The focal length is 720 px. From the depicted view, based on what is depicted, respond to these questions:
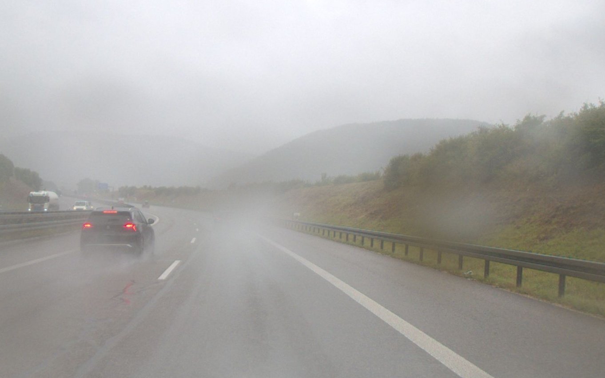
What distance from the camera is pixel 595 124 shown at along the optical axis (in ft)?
93.8

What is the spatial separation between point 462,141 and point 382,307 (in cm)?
3844

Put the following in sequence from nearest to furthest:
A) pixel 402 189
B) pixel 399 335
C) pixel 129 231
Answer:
pixel 399 335 < pixel 129 231 < pixel 402 189

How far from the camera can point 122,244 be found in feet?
64.5

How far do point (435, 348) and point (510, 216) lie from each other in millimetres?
22676

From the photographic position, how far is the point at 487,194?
121ft

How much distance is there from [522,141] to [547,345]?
31.6 meters

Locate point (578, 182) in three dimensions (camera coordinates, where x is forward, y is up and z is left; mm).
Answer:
(29146, 227, -10988)

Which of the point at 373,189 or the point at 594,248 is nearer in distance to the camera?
the point at 594,248

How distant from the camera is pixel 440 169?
4903 cm

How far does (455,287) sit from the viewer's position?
1480 cm

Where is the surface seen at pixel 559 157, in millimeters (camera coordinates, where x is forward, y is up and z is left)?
(31224, 1287, -10977)

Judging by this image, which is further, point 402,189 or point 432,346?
point 402,189

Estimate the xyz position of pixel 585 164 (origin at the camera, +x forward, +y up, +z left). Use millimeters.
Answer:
(28372, 916, -10948)

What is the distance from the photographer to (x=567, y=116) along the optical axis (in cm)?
3450

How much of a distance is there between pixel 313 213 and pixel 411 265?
41.4 m

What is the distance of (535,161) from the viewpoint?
35.1m

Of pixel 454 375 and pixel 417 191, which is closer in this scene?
pixel 454 375

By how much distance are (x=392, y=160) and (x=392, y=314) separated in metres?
52.1

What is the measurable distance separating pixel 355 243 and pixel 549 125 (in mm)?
11954

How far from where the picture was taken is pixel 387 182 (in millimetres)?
64217

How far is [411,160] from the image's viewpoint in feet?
198

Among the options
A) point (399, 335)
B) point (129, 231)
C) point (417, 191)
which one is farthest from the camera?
point (417, 191)
